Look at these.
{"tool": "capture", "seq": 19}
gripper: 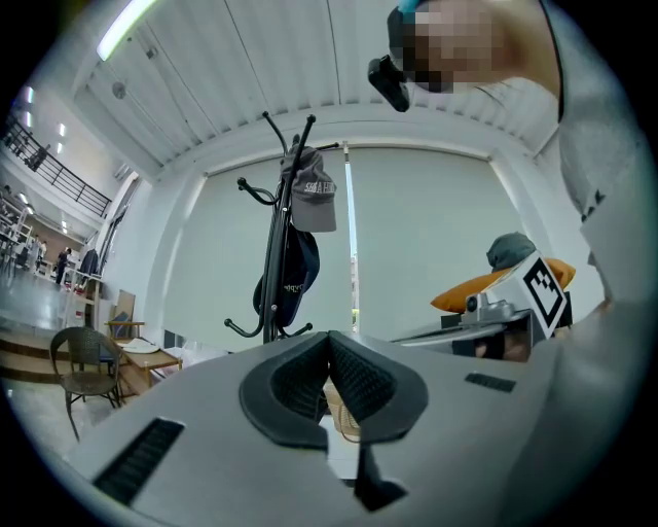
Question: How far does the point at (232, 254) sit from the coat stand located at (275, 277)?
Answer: 1030 mm

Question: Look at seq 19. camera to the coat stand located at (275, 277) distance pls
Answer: 334 mm

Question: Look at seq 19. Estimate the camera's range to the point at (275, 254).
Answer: 354 mm

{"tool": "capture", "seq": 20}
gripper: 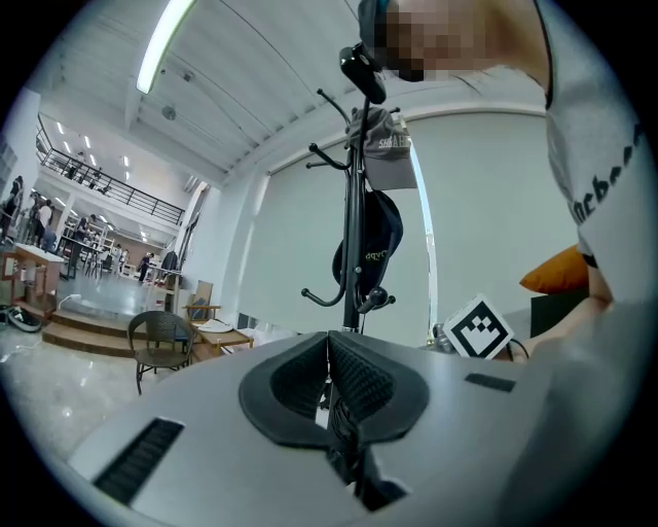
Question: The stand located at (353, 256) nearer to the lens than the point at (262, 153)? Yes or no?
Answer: yes

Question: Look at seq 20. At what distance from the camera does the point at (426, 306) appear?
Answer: 724 mm

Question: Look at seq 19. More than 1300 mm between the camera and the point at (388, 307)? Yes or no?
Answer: no

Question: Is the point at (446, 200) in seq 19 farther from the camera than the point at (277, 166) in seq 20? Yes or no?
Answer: no

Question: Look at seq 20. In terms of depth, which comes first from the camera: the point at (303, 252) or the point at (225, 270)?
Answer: the point at (303, 252)

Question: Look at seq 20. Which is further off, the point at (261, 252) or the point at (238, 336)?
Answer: the point at (261, 252)

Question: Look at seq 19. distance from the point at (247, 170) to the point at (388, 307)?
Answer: 1885 mm

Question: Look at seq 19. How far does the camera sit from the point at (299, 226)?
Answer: 386 mm

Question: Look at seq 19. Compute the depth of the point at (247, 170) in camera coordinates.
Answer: 1465 mm

